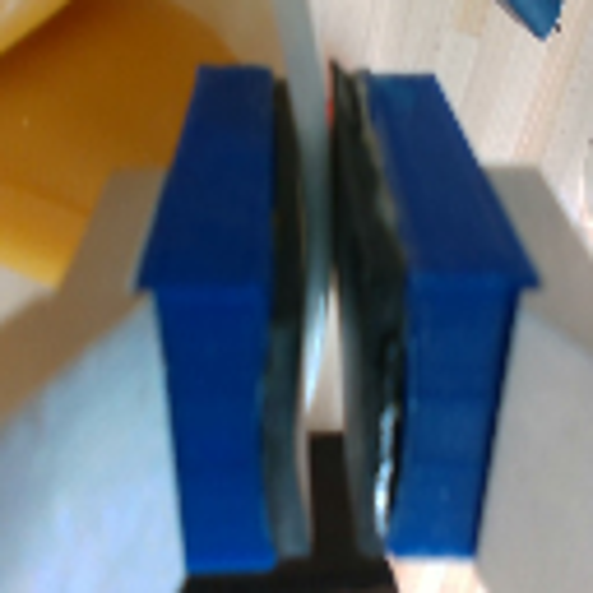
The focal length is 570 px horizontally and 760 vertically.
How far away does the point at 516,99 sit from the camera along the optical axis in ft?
1.598

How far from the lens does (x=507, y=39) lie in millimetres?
464

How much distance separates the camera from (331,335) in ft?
1.737

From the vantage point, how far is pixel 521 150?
1.668 feet

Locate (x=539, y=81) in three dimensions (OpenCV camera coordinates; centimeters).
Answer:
(20.4, -13.5, 48.5)

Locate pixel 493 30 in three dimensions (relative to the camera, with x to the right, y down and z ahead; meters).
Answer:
(0.155, -0.157, 0.458)

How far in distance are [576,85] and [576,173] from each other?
0.214ft

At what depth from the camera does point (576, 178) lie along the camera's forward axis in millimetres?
534

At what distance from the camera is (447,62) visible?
1.508ft

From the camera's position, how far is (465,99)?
0.476 meters

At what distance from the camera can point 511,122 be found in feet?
1.624

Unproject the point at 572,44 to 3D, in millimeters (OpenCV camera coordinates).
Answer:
(228, -156, 478)

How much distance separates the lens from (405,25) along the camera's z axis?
440 mm
